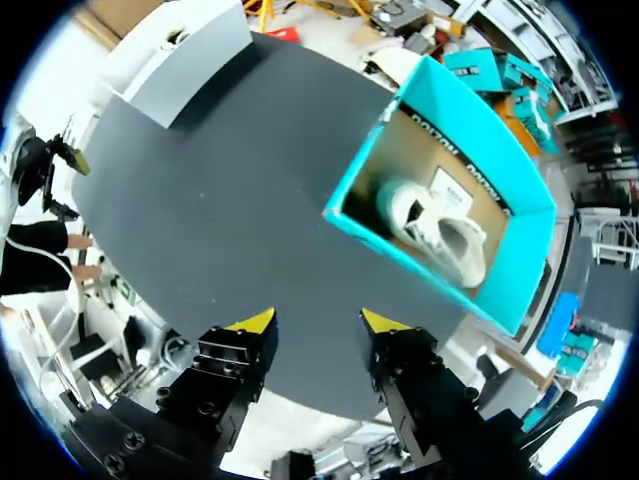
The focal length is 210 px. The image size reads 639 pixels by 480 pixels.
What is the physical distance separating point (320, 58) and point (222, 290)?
0.514 m

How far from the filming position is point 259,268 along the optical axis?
0.353 metres

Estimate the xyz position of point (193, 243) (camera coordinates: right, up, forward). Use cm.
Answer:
(-23.5, -1.1, 34.5)

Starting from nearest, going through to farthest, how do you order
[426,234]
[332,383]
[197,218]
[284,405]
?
[426,234] < [197,218] < [332,383] < [284,405]

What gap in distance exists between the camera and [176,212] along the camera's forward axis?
340 millimetres

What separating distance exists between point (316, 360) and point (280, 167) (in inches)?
14.50

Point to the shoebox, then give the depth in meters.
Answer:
[363, 190], 0.348 meters

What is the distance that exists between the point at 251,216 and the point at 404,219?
0.821 feet

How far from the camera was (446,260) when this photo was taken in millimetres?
283

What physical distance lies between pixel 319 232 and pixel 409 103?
11.66 inches

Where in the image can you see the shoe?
[438,227]

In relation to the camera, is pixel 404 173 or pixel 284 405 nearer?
pixel 404 173

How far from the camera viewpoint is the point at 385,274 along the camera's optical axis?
36.3 cm

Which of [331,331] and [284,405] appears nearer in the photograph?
[331,331]

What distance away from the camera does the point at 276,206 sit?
349 mm

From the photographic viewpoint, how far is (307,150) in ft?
1.133

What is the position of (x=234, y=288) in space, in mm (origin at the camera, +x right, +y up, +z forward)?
(-154, -92, 353)

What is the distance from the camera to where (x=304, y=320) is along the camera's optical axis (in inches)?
14.26

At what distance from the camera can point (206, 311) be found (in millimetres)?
353
